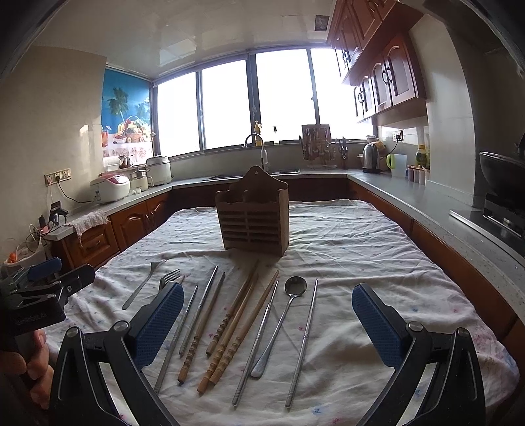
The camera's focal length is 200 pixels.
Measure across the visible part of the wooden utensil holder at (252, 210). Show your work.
True span ≈ 18.8 cm
Edge pixels: (251, 167), (253, 250)
Span in the image = sqrt((253 - 251)^2 + (250 - 167)^2) = 83 px
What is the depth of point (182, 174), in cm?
217.2
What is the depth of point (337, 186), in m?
1.367
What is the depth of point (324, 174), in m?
1.369
